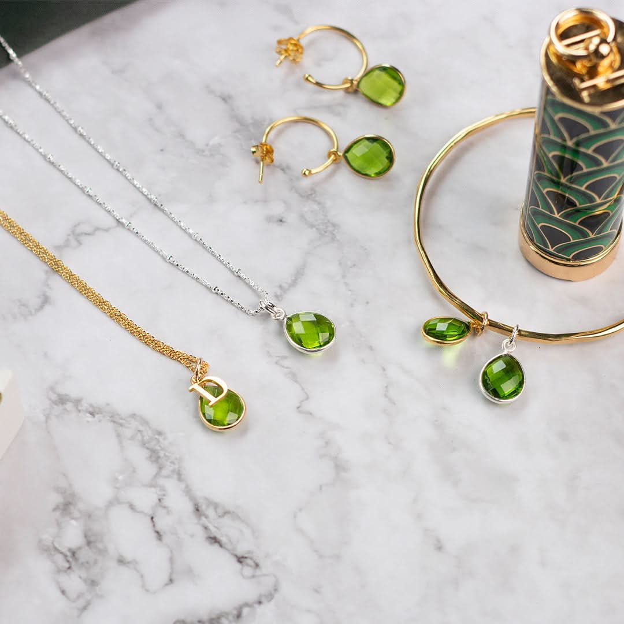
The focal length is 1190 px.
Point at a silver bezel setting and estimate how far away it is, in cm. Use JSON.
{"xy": [303, 348], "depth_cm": 26.3}
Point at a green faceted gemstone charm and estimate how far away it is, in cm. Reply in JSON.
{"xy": [369, 156], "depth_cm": 28.3}
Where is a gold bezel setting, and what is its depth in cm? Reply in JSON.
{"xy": [215, 400], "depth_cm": 25.8}
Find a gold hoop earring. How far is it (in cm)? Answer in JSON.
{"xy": [353, 155], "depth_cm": 28.4}
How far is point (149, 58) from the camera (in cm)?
30.5
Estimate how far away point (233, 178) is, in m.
0.288
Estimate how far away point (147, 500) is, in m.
0.253
